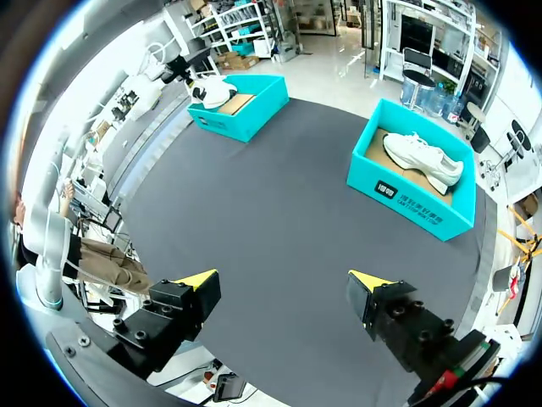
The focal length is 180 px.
Q1. Is the surface at (340, 60) set back farther from the camera than the surface at (373, 218)? Write 1 for yes and 0 for no.
A1. 1

Q2. How far would I have to move to get from the surface at (340, 60) to the surface at (373, 218) in a straight line?
A2. 130.0 inches.

Q3. Find the distance between the surface at (201, 257) and the camera.
A3. 19.8 inches.

